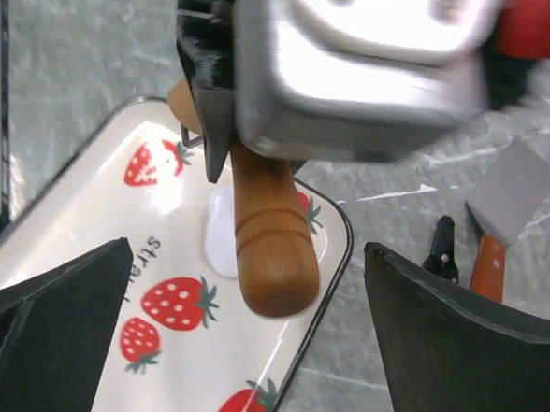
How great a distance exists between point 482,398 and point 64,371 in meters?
0.096

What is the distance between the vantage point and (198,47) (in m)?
0.123

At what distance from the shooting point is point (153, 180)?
0.381 metres

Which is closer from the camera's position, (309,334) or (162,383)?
(162,383)

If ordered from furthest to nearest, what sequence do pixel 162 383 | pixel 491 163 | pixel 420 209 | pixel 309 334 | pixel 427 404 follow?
pixel 491 163
pixel 420 209
pixel 309 334
pixel 162 383
pixel 427 404

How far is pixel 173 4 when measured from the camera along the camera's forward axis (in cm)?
45.9

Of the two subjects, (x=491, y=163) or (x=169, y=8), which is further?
(x=491, y=163)

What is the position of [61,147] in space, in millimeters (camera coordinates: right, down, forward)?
(-202, -56, 373)

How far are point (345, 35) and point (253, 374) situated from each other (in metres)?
0.329

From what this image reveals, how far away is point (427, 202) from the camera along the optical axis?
45.4 centimetres

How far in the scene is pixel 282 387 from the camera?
1.141ft

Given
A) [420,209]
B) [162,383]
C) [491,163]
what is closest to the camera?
[162,383]

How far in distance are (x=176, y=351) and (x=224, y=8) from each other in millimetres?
291

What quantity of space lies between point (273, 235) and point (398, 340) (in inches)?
2.13

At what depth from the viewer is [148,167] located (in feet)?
1.260

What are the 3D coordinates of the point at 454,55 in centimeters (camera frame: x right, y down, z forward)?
(3.1, -2.6, 7.0)

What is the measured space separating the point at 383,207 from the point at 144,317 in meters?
0.263

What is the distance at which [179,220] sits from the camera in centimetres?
37.4

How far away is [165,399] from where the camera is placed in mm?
323

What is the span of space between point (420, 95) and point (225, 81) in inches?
2.66

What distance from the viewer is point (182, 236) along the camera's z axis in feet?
1.214

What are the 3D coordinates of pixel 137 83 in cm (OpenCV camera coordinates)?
(-14.3, -12.8, 41.5)

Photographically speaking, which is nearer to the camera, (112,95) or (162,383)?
(162,383)
